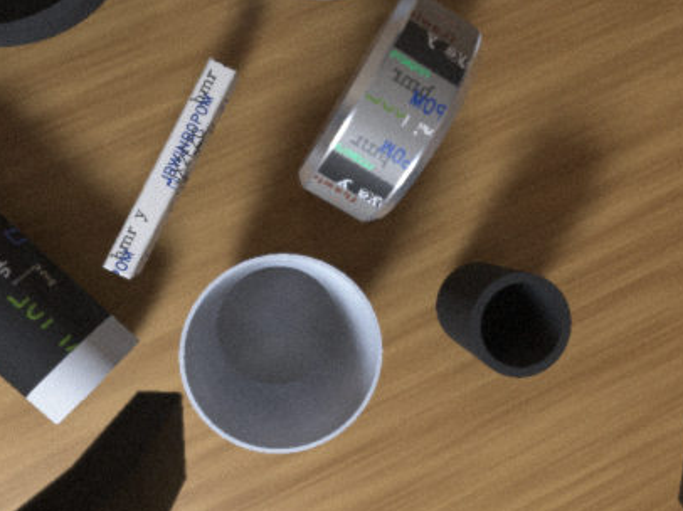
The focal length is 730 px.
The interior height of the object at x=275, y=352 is 0.061 meters.
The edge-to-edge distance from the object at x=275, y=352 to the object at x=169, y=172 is 0.030 meters.
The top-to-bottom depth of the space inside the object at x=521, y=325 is 0.048 meters.
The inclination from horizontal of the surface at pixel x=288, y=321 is 0 degrees.
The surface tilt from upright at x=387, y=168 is 55 degrees.
